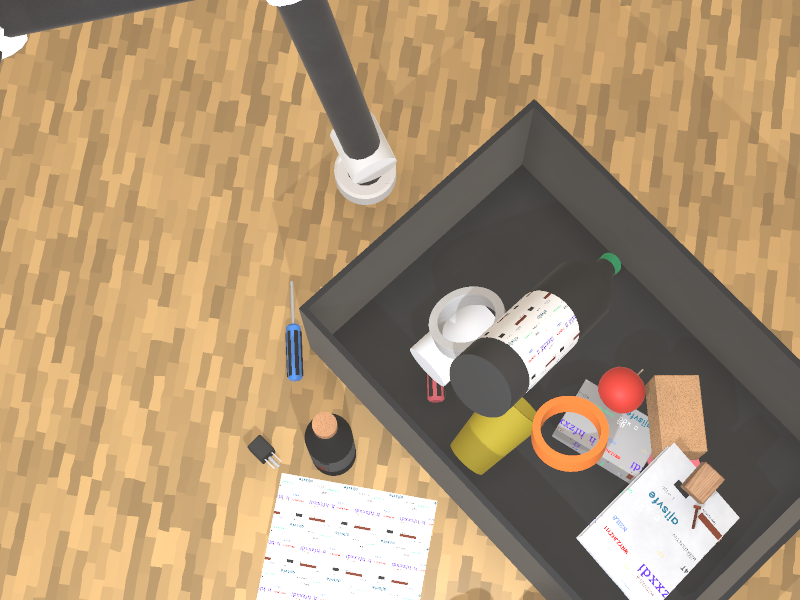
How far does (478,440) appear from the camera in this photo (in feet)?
6.47

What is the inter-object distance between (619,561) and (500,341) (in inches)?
11.83

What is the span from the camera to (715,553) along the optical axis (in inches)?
79.45

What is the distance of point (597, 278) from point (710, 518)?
32.8cm

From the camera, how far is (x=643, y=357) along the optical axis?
208.4cm

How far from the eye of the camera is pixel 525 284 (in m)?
2.11

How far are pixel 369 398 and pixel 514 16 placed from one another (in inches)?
24.42

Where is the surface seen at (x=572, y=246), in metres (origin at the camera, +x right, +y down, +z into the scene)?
(0.238, -0.074, 2.123)

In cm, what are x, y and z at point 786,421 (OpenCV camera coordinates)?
(51.2, 16.1, 203.9)

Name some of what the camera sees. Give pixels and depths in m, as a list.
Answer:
- box (676, 414): 1.949 m
- cup (493, 436): 1.965 m

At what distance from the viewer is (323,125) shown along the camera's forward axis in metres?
2.17

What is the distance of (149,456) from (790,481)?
0.85 meters

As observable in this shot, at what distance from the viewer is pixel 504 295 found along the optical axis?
210.6 cm

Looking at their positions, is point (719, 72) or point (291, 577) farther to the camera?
point (719, 72)

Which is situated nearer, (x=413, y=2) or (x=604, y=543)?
(x=604, y=543)

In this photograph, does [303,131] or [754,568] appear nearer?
[754,568]

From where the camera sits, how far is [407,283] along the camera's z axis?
6.927ft

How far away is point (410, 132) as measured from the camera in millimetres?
2169
